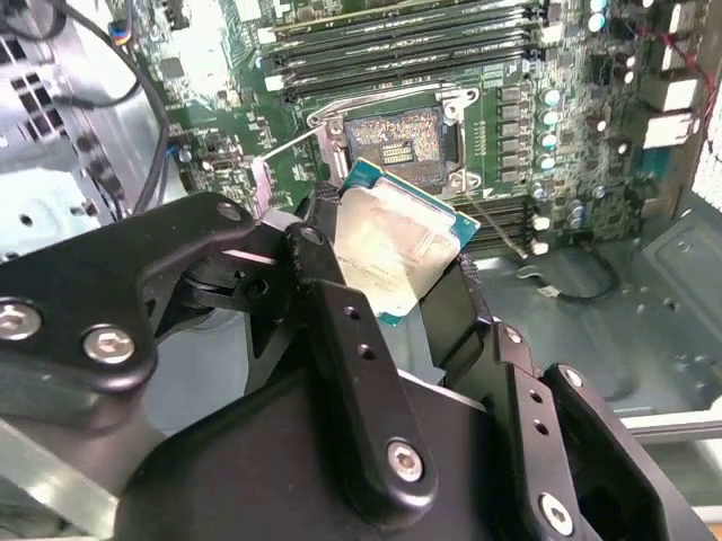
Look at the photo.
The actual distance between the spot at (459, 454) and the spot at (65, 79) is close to 316 millimetres.
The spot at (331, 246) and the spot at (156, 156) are 189 millimetres apart.
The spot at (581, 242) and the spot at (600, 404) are 244 millimetres apart.
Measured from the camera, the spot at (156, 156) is 255 millimetres away.
